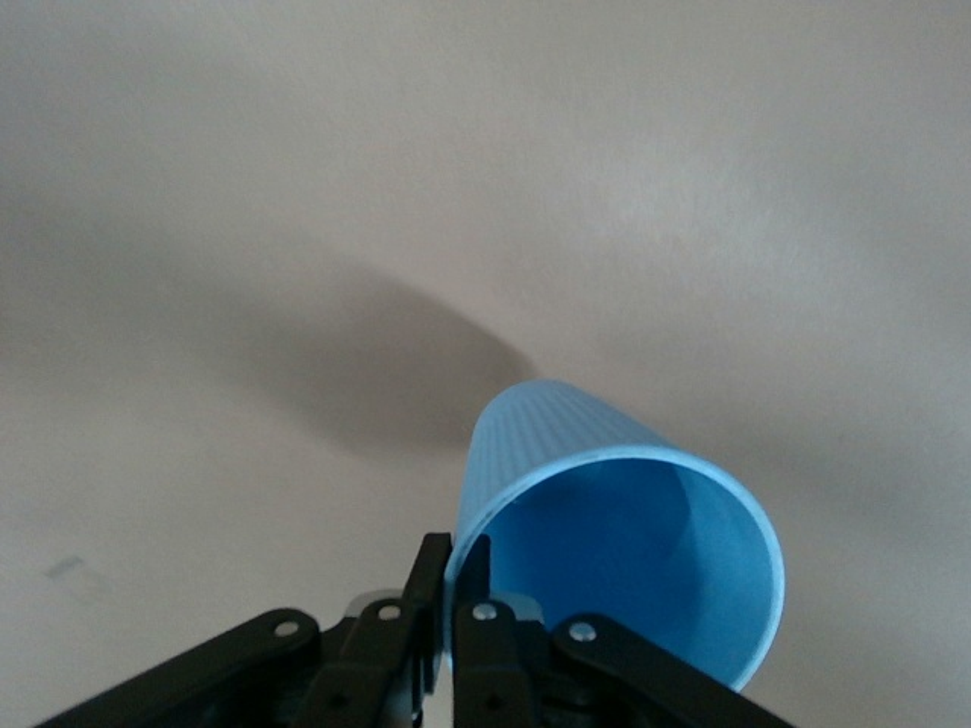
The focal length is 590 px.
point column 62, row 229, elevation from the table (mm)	0
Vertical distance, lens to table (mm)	255
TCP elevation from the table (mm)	120
